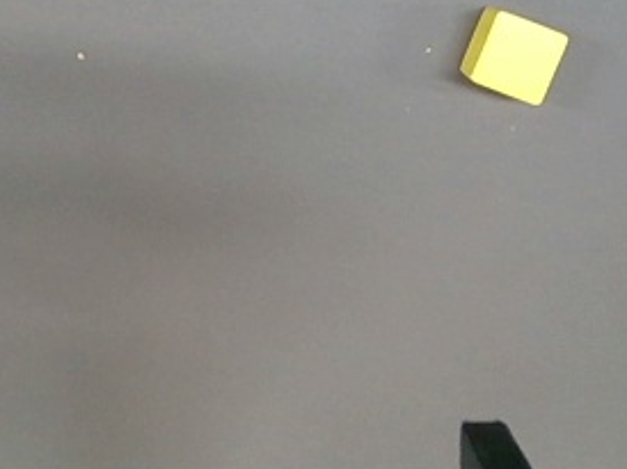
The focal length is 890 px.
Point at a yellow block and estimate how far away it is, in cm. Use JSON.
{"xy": [511, 58], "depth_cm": 57.6}
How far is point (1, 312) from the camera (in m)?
0.68
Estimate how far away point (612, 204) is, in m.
0.64
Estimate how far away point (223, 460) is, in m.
0.69
